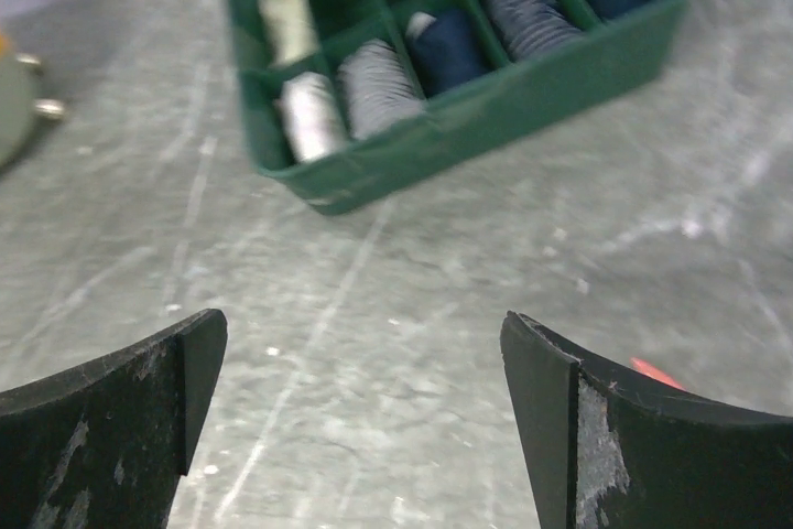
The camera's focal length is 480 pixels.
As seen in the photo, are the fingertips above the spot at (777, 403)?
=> yes
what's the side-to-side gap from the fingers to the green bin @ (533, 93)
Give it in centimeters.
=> 10.1 right
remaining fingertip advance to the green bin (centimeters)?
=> 19.5
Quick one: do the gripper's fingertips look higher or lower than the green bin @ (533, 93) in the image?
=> lower
